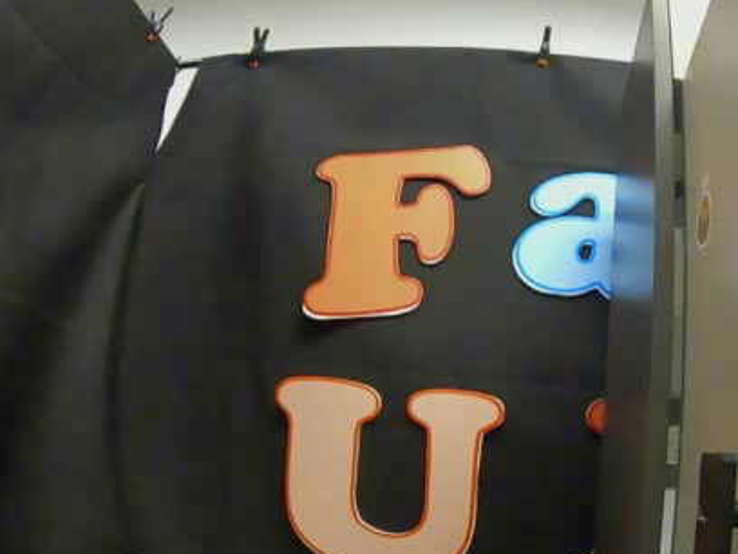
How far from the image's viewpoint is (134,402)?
0.81m

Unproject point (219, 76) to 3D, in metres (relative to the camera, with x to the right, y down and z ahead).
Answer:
(-0.314, -0.433, 1.043)

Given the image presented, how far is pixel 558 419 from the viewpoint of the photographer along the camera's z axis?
733mm

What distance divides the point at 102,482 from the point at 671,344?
762 millimetres

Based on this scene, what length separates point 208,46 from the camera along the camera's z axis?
116.1 cm

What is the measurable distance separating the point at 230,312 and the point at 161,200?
252 mm

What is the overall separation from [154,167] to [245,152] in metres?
0.16

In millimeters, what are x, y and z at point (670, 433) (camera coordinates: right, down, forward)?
(193, 116, 326)

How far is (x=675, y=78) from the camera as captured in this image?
1.369 feet

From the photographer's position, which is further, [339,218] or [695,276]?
[339,218]

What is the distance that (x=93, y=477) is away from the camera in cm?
71.4

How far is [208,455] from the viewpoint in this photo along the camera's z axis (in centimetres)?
81.8

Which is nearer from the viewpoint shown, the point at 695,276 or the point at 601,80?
the point at 695,276

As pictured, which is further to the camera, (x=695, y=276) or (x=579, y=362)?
(x=579, y=362)

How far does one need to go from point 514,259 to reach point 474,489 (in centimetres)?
37.5

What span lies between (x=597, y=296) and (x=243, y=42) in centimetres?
95.6

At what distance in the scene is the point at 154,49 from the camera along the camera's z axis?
0.94 m

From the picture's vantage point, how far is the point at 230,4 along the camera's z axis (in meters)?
1.87

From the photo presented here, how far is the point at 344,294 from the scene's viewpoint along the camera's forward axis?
2.826 ft

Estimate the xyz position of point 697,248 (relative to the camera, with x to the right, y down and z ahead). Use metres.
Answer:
(0.217, -0.027, 0.344)

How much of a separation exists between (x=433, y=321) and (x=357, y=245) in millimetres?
178
